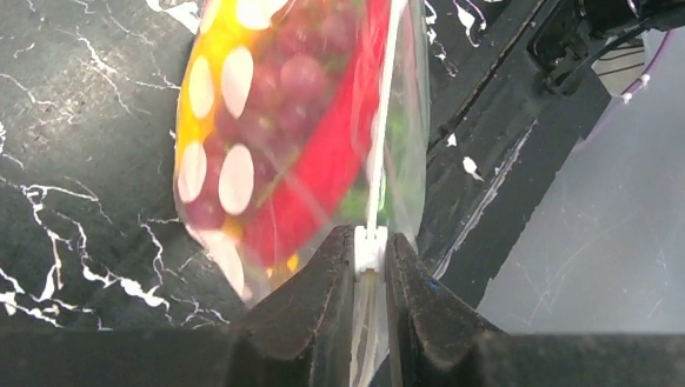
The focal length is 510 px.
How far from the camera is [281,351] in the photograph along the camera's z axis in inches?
2.66

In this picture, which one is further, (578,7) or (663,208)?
(663,208)

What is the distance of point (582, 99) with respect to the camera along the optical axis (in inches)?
19.79

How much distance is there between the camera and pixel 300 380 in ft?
0.18

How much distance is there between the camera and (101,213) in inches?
13.17

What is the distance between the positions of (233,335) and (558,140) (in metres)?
0.51

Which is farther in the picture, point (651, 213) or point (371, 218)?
point (651, 213)

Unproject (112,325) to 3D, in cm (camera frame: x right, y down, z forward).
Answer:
(-14.7, 8.5, 33.8)

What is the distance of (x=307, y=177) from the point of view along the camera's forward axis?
0.17 m

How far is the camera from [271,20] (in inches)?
7.95

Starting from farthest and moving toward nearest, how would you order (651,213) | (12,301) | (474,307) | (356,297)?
(651,213), (474,307), (12,301), (356,297)

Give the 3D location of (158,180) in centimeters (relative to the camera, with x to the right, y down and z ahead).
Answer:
(-12.2, -0.9, 34.7)

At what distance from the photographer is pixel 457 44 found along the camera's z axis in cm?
44.1

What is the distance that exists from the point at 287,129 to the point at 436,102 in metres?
0.28

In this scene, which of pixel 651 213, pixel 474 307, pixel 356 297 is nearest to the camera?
pixel 356 297

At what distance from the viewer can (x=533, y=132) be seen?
47.8cm

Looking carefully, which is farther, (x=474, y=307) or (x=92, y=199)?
(x=474, y=307)

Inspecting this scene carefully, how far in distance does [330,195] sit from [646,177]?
0.52 meters

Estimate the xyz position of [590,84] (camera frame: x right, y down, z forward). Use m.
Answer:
(0.257, -0.113, 0.506)

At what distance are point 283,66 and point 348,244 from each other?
88 mm

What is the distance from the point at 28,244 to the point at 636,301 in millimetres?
569

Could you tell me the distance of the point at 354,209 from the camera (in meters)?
0.15

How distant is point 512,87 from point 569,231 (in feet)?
0.51
